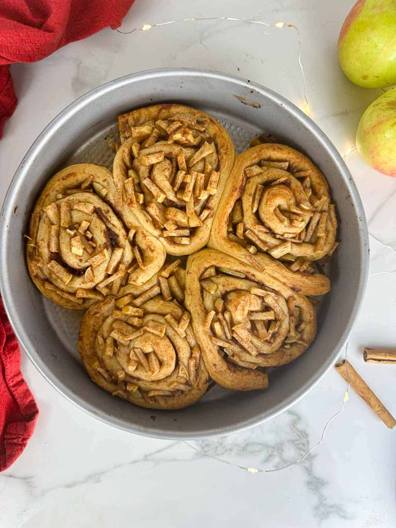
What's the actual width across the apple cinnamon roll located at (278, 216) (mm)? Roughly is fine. Close to 89 millimetres.
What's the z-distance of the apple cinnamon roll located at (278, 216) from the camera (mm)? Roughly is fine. Maybe 450 millimetres.
